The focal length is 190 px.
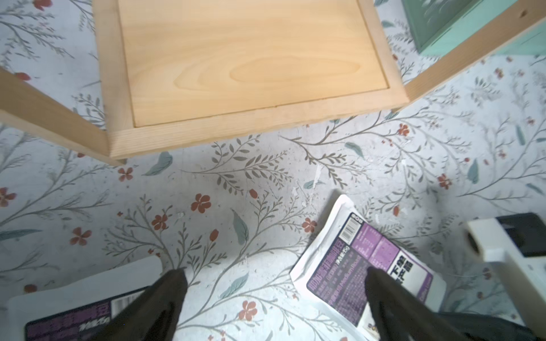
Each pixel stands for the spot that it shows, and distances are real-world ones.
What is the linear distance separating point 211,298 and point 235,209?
0.229 feet

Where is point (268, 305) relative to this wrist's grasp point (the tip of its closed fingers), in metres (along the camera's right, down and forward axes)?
(-0.003, 0.060, 0.071)

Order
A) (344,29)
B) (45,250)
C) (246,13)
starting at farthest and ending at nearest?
1. (344,29)
2. (246,13)
3. (45,250)

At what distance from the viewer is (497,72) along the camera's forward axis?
28.5 cm

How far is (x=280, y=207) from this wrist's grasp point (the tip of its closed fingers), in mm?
92

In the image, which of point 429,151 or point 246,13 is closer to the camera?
point 246,13

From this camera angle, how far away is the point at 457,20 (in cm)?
21.6

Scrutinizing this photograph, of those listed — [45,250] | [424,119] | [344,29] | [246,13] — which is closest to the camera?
[45,250]

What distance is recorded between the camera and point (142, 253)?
157 mm

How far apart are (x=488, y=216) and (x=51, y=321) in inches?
16.76

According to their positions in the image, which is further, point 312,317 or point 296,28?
point 296,28

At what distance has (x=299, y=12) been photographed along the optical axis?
20.5cm

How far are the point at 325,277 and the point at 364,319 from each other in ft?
0.171

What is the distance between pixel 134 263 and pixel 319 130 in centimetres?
20.0

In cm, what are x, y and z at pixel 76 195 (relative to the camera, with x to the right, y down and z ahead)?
(-16.0, 1.9, 15.6)

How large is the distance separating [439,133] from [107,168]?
36.2 centimetres

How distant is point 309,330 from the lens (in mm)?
168

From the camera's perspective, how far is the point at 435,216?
21.7 centimetres

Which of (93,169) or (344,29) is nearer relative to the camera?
(93,169)

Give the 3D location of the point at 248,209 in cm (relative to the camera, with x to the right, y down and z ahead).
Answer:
(-2.2, 3.4, 17.9)

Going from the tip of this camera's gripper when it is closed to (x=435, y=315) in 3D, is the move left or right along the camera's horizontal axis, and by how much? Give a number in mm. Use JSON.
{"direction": "right", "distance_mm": 55}

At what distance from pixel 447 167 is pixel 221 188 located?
0.877 feet

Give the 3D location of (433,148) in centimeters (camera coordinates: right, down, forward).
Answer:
(19.7, -2.5, 23.5)

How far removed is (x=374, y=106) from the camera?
199 millimetres

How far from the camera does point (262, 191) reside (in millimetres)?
185

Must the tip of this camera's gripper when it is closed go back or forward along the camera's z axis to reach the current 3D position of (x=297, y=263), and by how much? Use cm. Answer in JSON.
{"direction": "forward", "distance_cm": 8.2}

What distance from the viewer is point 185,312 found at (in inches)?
6.08
